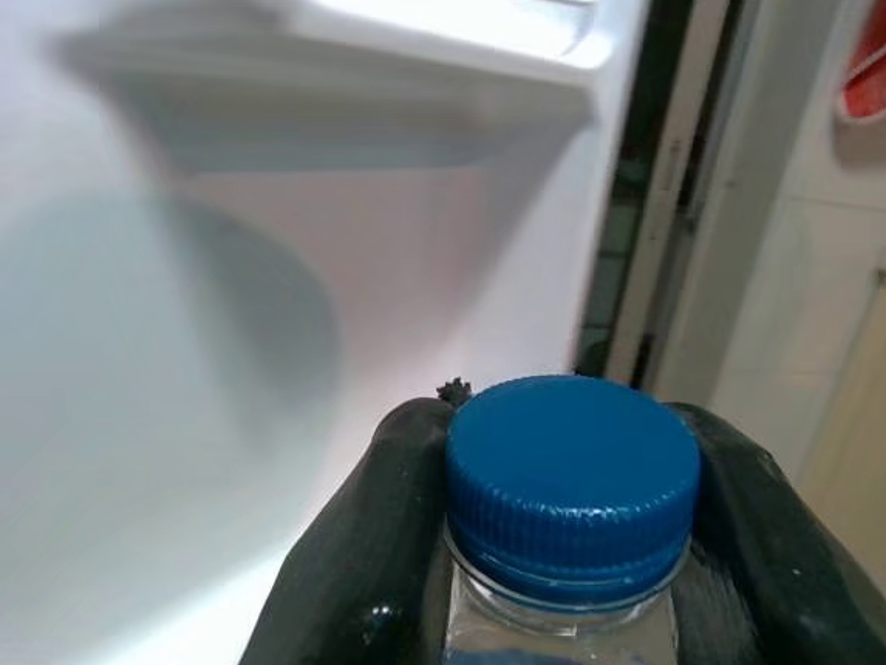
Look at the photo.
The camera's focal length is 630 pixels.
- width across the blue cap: 1.1 inches.
